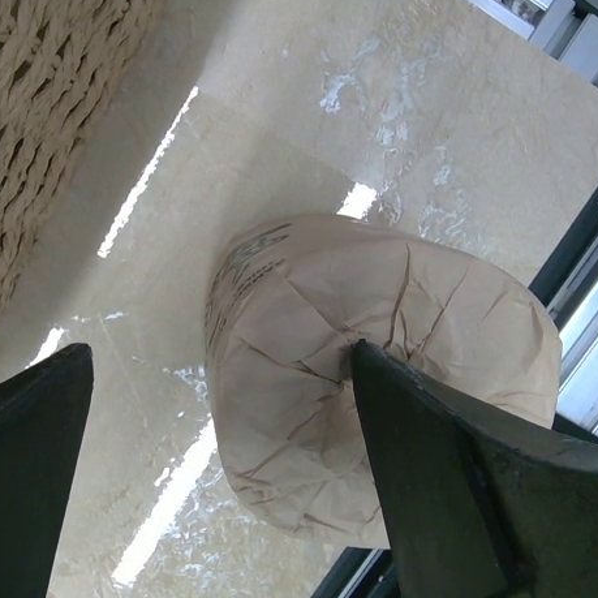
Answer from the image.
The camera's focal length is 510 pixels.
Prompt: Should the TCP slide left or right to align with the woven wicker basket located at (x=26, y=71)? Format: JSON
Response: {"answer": "left"}

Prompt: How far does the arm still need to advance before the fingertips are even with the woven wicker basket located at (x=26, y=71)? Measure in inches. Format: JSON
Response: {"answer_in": 2.5}

